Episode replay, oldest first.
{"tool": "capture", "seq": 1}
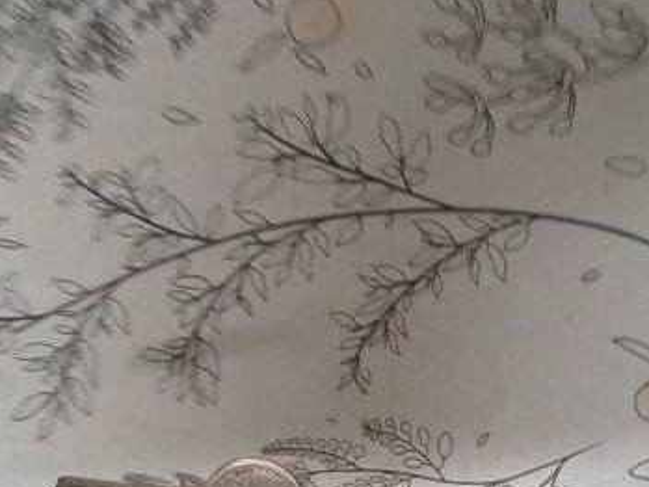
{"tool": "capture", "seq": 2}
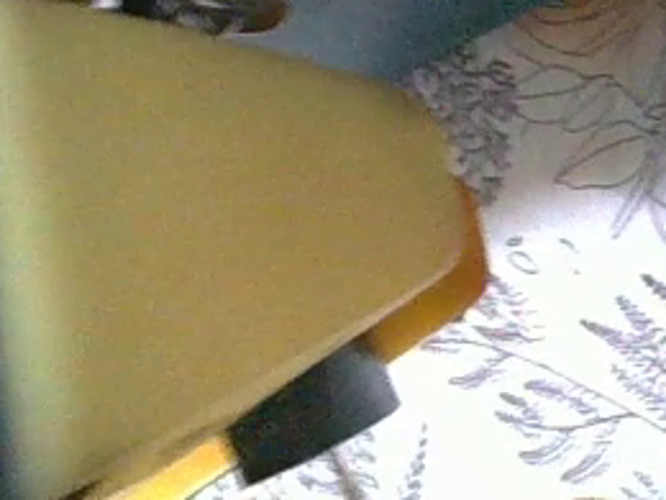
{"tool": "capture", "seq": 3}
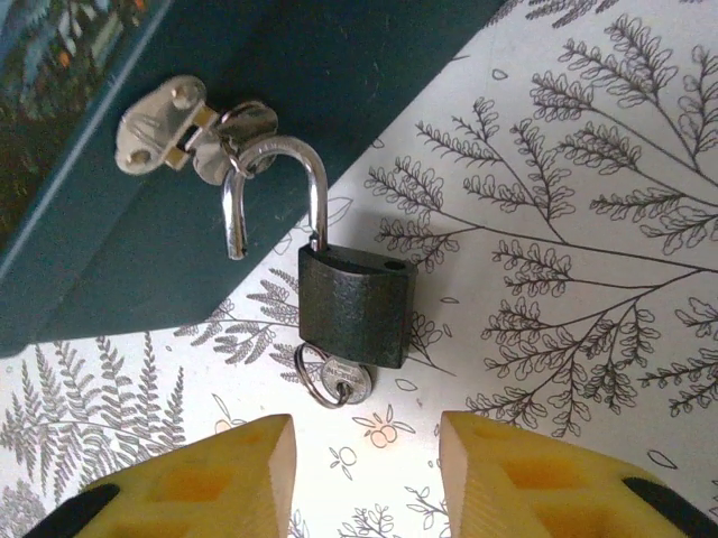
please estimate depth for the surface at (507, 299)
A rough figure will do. 11 cm.
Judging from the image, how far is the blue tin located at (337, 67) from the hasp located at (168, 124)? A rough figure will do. 4 cm.
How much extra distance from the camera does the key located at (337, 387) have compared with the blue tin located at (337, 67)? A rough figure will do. 4 cm.
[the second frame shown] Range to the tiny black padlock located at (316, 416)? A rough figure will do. 9 cm.
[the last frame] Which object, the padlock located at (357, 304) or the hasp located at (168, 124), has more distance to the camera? The padlock.
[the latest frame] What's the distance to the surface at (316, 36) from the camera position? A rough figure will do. 9 cm.
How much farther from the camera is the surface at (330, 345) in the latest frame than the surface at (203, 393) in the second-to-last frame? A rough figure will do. 5 cm.
